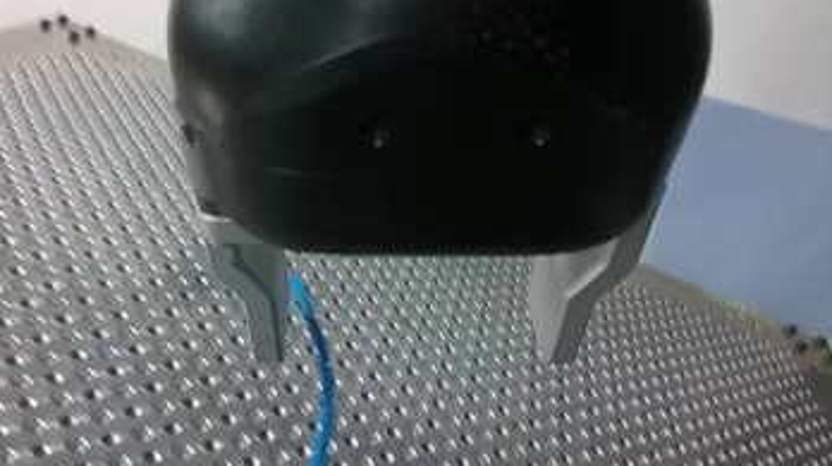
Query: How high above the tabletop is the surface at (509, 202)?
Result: Its height is 222 mm.
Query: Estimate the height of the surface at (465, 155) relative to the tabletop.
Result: It's 226 mm up.
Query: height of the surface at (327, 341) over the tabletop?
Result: Its height is 0 mm.
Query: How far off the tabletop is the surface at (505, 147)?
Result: It's 229 mm up.
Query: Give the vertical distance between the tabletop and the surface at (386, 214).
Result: It's 216 mm up.
